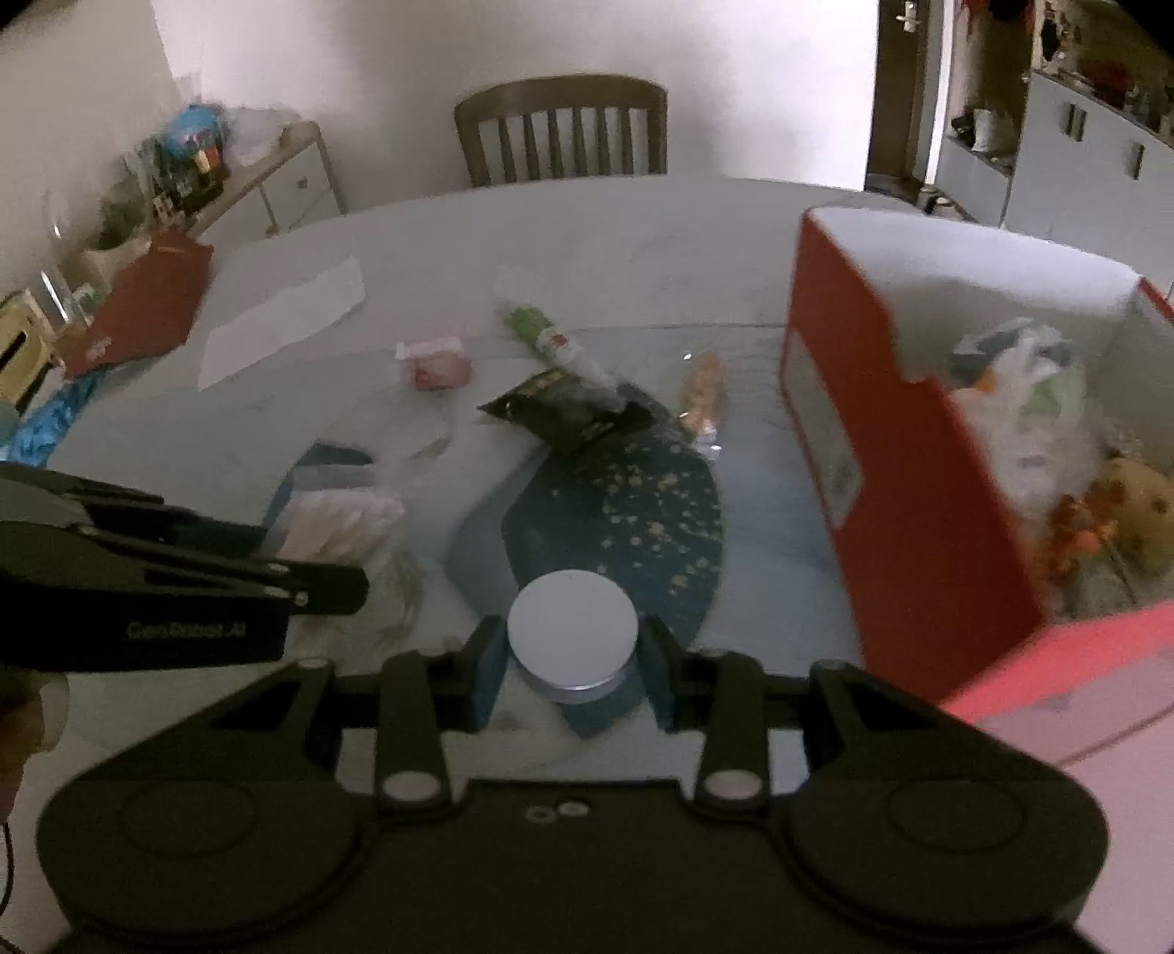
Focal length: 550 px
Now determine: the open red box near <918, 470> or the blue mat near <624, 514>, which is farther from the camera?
blue mat
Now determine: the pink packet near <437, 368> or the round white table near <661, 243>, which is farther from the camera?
round white table
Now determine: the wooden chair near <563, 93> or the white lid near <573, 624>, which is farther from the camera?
wooden chair
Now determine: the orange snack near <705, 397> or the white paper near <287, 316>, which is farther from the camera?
white paper
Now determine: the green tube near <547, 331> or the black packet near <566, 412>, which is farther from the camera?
green tube
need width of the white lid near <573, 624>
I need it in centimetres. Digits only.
3.3
